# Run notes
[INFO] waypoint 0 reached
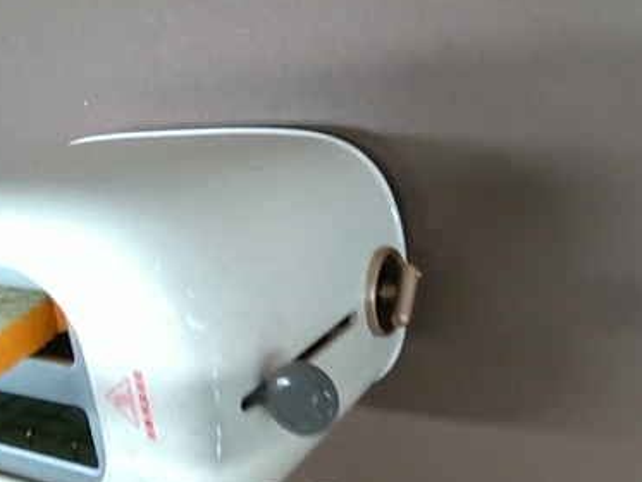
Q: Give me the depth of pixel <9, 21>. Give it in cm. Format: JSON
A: {"value_cm": 41.2}
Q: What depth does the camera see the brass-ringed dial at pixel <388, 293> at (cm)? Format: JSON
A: {"value_cm": 28.8}
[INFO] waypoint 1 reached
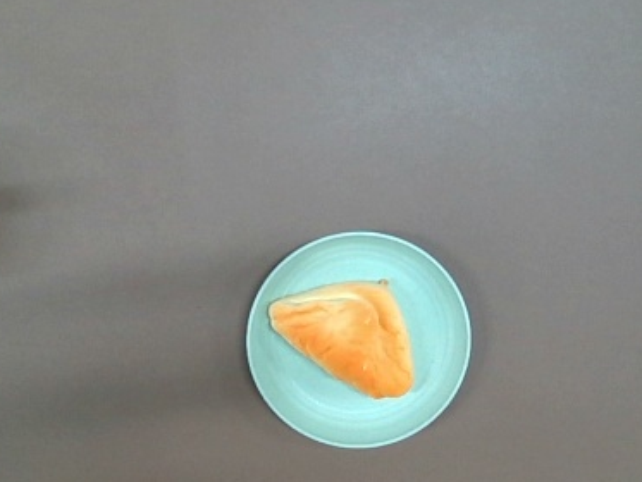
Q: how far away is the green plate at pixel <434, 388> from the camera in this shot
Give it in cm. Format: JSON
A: {"value_cm": 59.7}
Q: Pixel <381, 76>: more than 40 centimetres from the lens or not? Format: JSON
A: {"value": true}
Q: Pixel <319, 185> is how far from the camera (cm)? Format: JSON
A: {"value_cm": 59.0}
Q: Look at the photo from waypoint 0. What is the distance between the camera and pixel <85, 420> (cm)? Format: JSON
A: {"value_cm": 24.4}
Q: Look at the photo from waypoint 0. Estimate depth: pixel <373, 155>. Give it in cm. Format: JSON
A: {"value_cm": 32.2}
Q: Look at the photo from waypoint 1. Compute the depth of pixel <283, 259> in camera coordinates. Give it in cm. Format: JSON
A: {"value_cm": 59.7}
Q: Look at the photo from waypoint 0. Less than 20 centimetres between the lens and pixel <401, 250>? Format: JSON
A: {"value": false}
